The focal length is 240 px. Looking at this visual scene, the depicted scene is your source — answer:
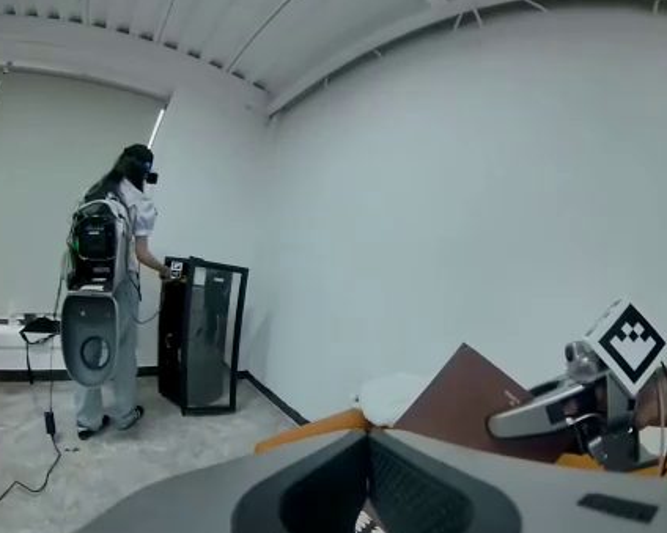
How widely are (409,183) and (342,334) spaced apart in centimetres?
86.3

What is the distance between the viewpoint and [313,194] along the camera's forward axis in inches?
67.29

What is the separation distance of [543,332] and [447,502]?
870mm

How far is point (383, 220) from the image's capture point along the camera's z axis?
3.963 ft

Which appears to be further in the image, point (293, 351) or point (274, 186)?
point (274, 186)

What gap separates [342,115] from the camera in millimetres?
1664

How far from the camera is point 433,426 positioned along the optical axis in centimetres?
18.6

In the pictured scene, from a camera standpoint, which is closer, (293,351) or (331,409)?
(331,409)

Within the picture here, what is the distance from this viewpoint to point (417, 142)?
1142 mm

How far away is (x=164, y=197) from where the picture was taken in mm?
1887

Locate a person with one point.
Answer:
[145, 219]

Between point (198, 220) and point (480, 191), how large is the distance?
2.16 meters

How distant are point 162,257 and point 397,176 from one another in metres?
1.93

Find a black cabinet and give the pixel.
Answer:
(206,338)

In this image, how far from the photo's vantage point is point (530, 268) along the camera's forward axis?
0.68 metres

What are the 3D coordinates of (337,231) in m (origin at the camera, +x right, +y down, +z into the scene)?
(0.023, -0.209, 1.450)

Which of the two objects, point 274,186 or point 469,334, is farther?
point 274,186

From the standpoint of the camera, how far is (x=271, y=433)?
4.264ft

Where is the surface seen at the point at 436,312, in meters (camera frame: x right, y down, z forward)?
(0.421, 0.178, 0.900)
